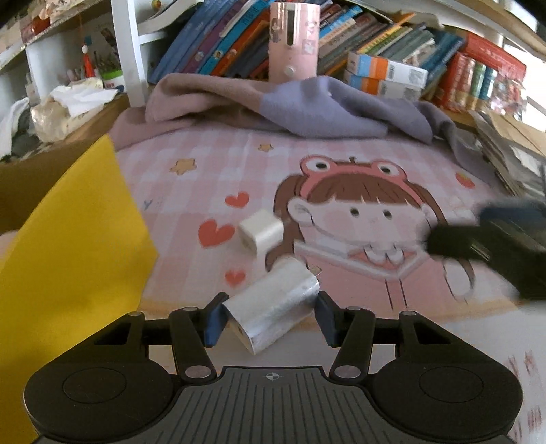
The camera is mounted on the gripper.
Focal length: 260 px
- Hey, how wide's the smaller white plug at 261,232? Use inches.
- 1.3 inches.
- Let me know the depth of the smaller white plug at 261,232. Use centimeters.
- 19.4 centimeters.
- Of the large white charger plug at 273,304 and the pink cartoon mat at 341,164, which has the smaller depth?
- The large white charger plug.
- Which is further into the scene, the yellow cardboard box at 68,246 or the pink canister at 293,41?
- The pink canister.
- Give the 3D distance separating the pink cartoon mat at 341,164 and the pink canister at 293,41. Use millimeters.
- 216 millimeters.
